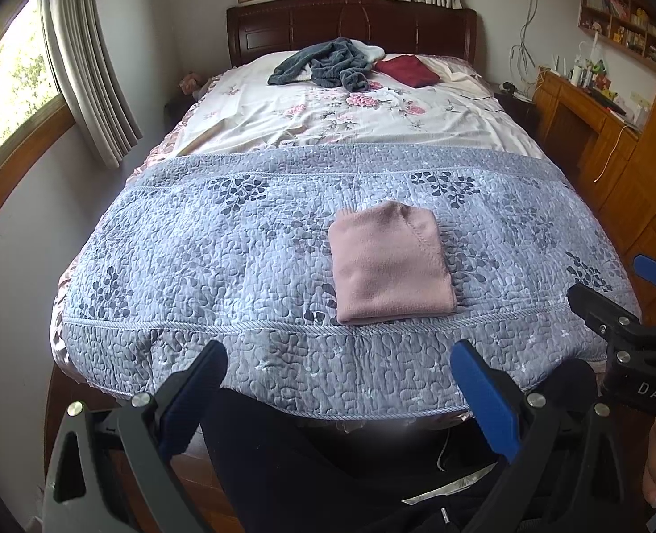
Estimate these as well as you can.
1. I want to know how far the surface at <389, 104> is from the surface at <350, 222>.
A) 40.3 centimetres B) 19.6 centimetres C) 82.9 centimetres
C
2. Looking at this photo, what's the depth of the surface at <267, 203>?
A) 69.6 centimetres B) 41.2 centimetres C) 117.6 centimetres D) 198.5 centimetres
A
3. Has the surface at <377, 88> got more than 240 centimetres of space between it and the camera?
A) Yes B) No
B
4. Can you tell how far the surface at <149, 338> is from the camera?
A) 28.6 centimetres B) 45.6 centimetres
B
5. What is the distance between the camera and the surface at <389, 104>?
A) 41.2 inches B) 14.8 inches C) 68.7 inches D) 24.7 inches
A
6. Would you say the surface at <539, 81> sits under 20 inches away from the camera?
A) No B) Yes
A
